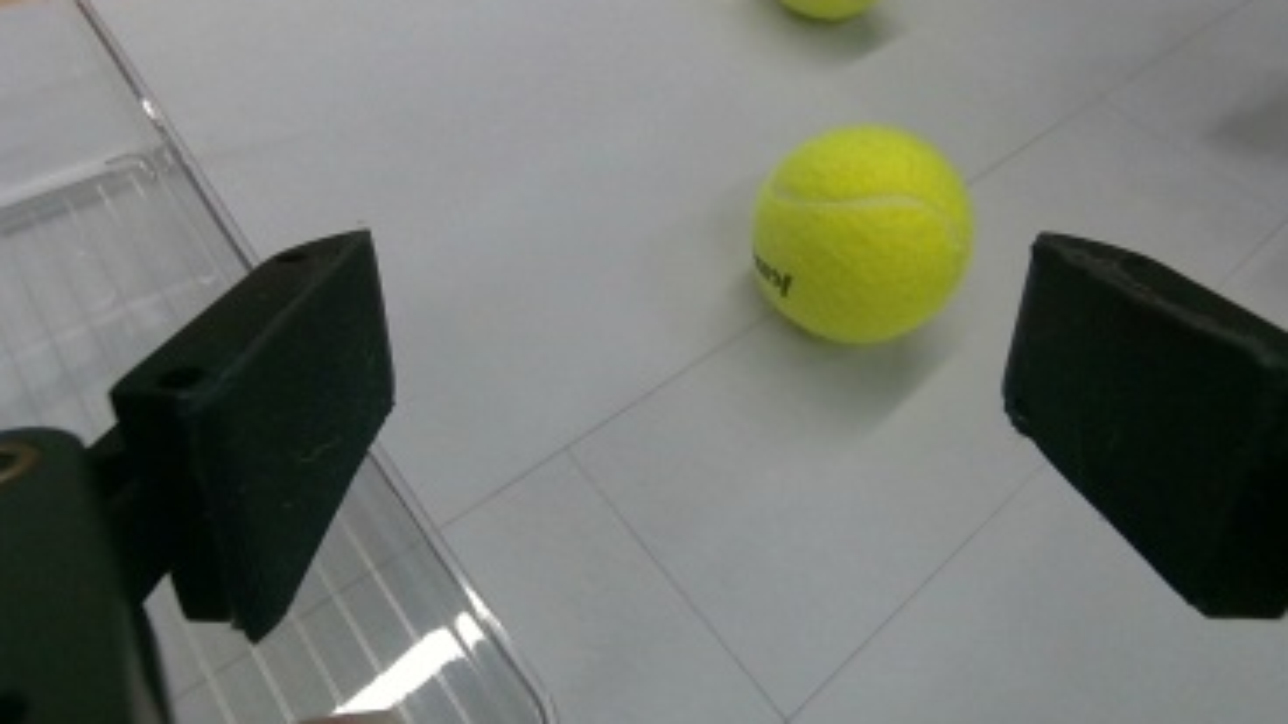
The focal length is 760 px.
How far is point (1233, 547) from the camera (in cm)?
6.9
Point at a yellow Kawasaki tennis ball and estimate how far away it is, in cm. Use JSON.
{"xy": [866, 208], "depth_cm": 20.8}
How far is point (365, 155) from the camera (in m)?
0.279
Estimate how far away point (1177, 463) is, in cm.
7.4
